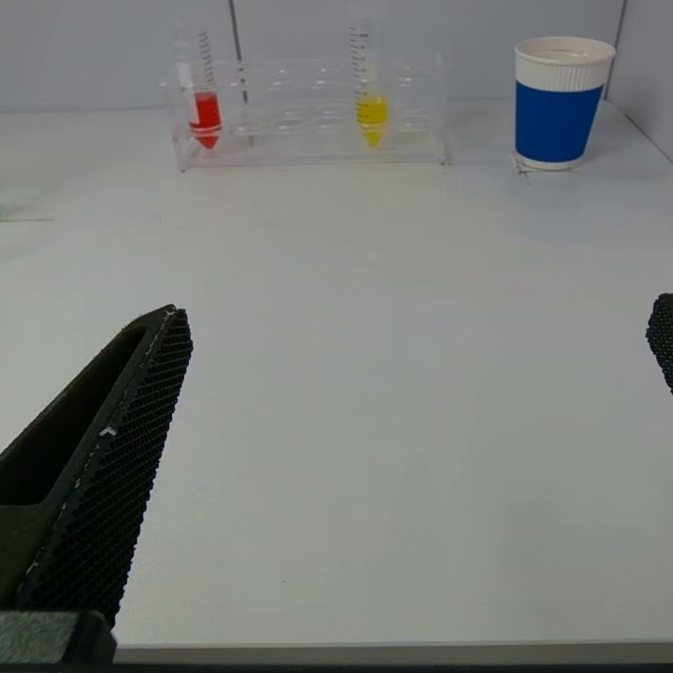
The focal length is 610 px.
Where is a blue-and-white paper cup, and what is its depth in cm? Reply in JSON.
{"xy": [561, 68], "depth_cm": 44.7}
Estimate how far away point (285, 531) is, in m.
0.24
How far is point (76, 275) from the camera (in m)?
0.40
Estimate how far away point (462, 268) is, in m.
0.39
